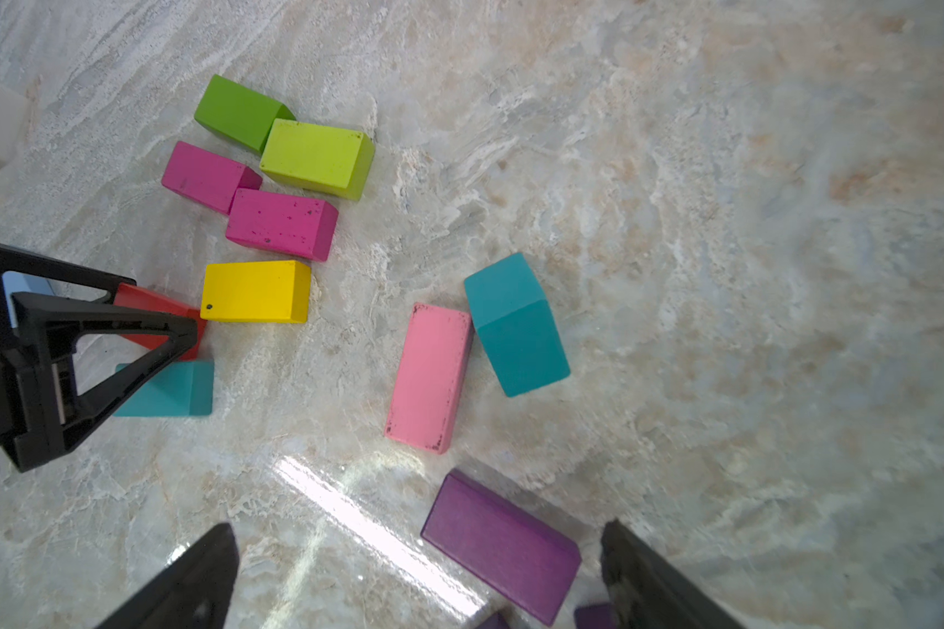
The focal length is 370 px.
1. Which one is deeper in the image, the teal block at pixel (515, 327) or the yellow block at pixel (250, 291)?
It would be the yellow block.
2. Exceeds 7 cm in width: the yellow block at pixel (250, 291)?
Nope
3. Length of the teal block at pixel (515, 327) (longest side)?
Around 5.7 cm long.
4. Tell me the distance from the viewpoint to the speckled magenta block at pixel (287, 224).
About 20.2 cm.
